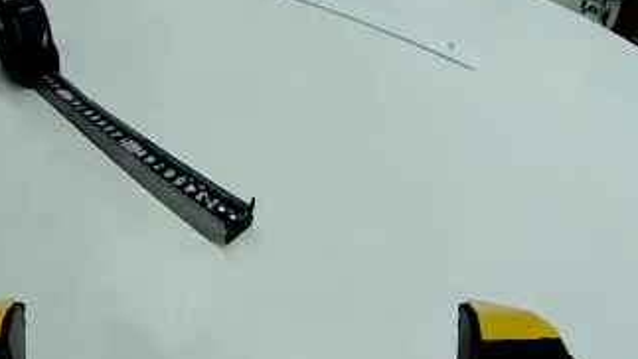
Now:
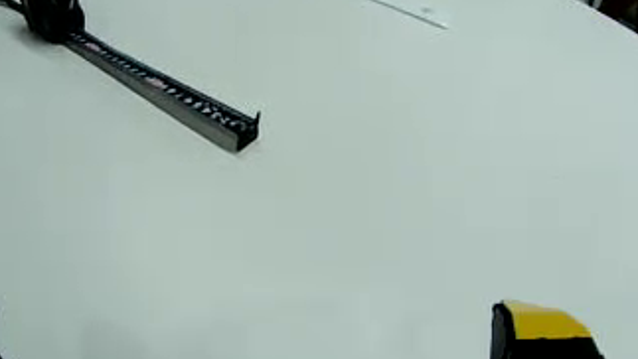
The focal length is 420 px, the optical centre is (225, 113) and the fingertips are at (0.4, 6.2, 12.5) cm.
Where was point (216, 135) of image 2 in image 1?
[201, 221]
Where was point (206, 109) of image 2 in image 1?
[190, 187]
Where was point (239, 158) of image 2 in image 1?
[227, 252]
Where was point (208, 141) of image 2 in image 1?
[192, 228]
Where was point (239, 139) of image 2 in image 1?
[229, 229]
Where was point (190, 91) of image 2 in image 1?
[172, 161]
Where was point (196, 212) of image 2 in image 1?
[172, 323]
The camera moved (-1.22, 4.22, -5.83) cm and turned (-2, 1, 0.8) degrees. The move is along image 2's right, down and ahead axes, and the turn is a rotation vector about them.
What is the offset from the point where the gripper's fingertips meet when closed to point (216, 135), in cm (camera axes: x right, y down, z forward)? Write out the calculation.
In image 1: (201, 221)
Lens distortion: small
Without the rotation = (201, 221) rotated by (2, -1, -0.8) degrees = (195, 206)
Disparity in y = 206 - 135 = 71 px
Pixels from centre = 206 - 113 = 93 px
Depth = (focal length * move down - pixels from centre * move ahead) / disparity = (420 * 4.22 - 93 * (-5.83)) / 71 = (1772.4 - (-542.19)) / 71 = 2314.59 / 71 = 32.6 cm
Right of the camera = (x - centre x) * depth / focal length = (216 - 225) * 32.6 / 420 = -0.7 cm
Down from the camera = (y - centre y) * depth / focal length = (135 - 113) * 32.6 / 420 = 1.7 cm
Offset = (right, down, depth) - fingertips = (-0.7, 1.7, 32.6) - (0.4, 6.2, 12.5) = (-1.1, -4.5, 20.1) cm
Between the fingers? no
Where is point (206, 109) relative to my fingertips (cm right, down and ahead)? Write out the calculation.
In image 1: (190, 187)
Lens distortion: small
Without the rotation = (190, 187) rotated by (2, -1, -0.8) degrees = (184, 173)
Disparity in y = 173 - 109 = 64 px
Pixels from centre = 173 - 113 = 60 px
Depth = (focal length * move down - pixels from centre * move ahead) / disparity = (420 * 4.22 - 60 * (-5.83)) / 64 = (1772.4 - (-349.8)) / 64 = 2122.2 / 64 = 33.2 cm
Right of the camera = (x - centre x) * depth / focal length = (206 - 225) * 33.2 / 420 = -1.5 cm
Down from the camera = (y - centre y) * depth / focal length = (109 - 113) * 33.2 / 420 = -0.3 cm
Offset = (right, down, depth) - fingertips = (-1.5, -0.3, 33.2) - (0.4, 6.2, 12.5) = (-1.9, -6.5, 20.7) cm
Between the fingers? no
